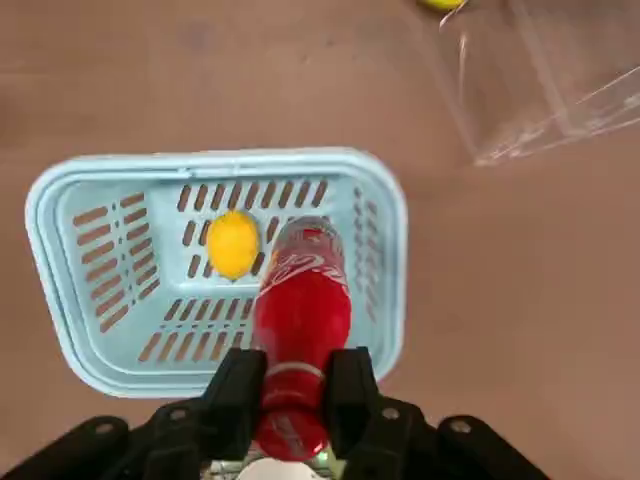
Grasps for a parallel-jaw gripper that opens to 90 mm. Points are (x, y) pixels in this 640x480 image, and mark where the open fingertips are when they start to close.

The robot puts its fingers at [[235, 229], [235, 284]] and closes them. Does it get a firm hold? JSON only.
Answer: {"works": false, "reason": "finger_hits_object"}

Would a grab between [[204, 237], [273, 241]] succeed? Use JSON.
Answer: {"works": false, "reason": "blocked"}

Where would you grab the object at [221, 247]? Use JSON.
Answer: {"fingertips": [[209, 214], [261, 264]]}

